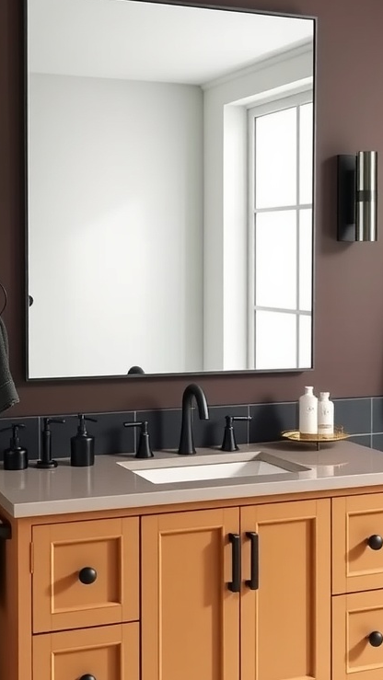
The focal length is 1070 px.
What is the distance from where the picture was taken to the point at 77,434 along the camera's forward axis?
2846mm

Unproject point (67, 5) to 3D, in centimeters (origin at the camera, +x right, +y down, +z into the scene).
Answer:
(-34, -91, 295)

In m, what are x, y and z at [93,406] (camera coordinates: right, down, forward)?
(-0.28, 0.19, 3.03)

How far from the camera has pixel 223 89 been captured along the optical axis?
122 inches

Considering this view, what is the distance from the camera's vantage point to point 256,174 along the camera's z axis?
318cm

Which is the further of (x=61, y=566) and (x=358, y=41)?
(x=358, y=41)

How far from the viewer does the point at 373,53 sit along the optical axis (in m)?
3.34

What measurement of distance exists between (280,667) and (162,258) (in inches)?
46.6

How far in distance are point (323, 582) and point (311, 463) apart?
1.08 ft

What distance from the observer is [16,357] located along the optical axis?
116 inches

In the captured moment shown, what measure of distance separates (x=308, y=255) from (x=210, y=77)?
611 mm

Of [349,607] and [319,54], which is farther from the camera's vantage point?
[319,54]

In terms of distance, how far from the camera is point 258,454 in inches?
120

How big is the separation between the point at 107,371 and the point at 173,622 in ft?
2.57

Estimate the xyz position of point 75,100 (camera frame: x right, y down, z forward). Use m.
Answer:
(-0.32, -0.66, 2.97)

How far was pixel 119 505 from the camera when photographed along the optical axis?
8.09 feet

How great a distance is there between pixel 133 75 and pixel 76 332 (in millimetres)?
739

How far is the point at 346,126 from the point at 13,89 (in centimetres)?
104

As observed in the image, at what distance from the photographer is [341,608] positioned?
2726 millimetres

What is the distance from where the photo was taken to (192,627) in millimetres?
2577
